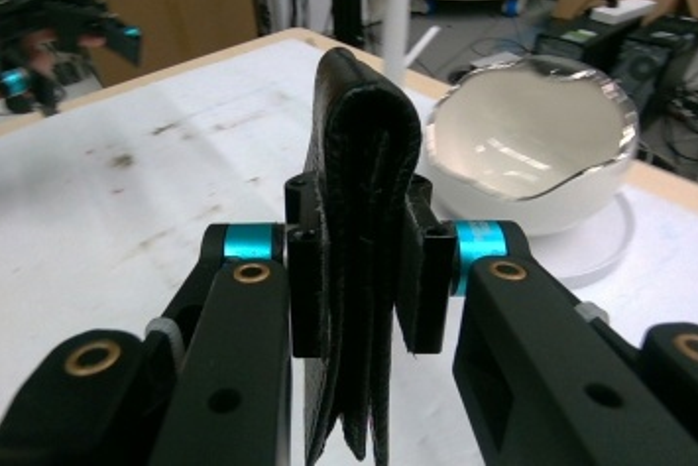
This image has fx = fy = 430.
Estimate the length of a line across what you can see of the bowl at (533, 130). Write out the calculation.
Real span ~ 12.7 cm
Edge pixels: (431, 117), (627, 167)
Apparent span = sqrt((627 - 431)**2 + (167 - 117)**2) = 202 px
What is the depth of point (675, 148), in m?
1.46
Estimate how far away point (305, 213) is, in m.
0.10
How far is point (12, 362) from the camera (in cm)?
28.5
